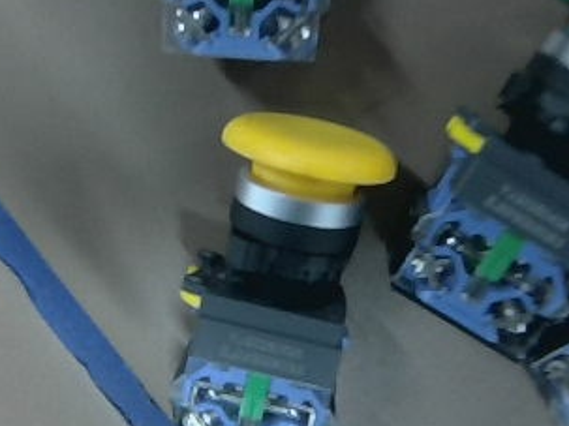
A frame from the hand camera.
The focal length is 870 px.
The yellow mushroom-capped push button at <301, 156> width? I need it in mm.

18 millimetres

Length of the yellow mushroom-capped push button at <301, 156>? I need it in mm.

37 millimetres

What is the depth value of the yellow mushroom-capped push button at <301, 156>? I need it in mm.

178 millimetres

